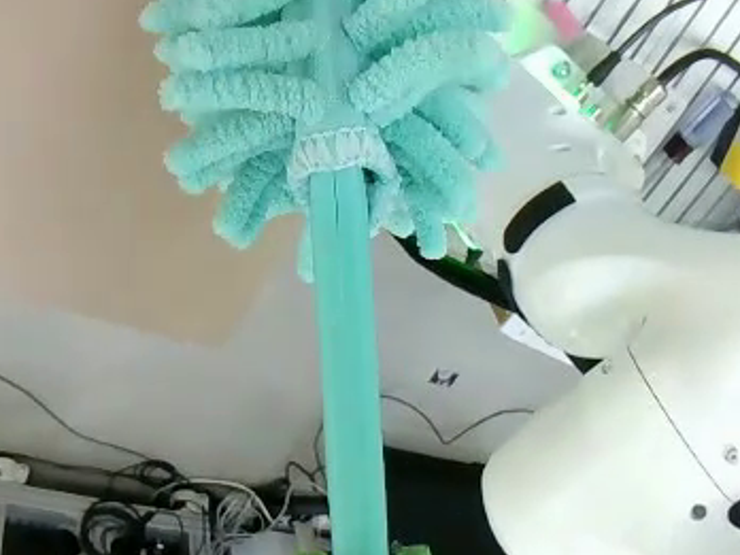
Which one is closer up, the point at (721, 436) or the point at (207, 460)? Of the point at (721, 436) and the point at (207, 460), nearest the camera position is the point at (721, 436).
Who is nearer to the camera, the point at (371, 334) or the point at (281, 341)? Checking the point at (371, 334) against the point at (281, 341), the one with less depth is the point at (371, 334).
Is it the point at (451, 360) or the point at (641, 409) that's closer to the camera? Of the point at (451, 360) and the point at (641, 409), the one in front from the camera's view is the point at (641, 409).
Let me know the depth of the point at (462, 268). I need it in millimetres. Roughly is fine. Along the camera's viewing axis, the point at (462, 268) is 634 mm out.
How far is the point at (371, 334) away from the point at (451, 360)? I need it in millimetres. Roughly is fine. As the crow flies, the point at (371, 334) to the point at (451, 360) is 1807 mm.
